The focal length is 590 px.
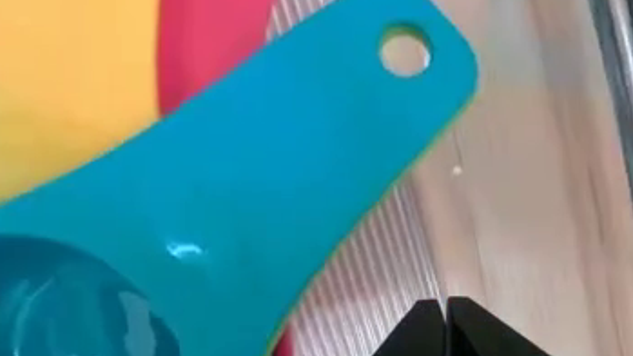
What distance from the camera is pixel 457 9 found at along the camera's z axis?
0.17 metres

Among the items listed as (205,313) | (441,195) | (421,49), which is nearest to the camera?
(205,313)

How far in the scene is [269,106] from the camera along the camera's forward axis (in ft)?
0.36

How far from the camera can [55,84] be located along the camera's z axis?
0.11 meters

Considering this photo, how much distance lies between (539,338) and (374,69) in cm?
10.7

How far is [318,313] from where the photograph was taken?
17.3 cm

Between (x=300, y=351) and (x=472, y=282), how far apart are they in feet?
0.18

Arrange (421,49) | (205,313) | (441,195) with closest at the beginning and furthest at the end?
1. (205,313)
2. (421,49)
3. (441,195)

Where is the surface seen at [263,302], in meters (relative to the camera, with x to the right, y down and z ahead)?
(-0.009, 0.021, 0.101)

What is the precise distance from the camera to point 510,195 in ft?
0.56

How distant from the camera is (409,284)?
0.564ft

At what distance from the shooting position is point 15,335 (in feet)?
0.40

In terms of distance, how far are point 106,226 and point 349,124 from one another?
4.6 cm

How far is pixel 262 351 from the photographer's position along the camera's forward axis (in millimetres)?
100

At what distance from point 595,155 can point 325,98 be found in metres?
0.10

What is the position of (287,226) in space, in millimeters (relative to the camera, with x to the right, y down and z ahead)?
(-5, 9, 105)

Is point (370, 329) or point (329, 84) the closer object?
point (329, 84)

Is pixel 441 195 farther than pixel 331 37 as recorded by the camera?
Yes

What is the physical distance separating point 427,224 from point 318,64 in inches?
2.94

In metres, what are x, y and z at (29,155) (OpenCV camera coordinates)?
(-0.050, -0.004, 0.111)

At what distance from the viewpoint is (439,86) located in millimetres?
118

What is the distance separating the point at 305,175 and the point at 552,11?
0.10 m
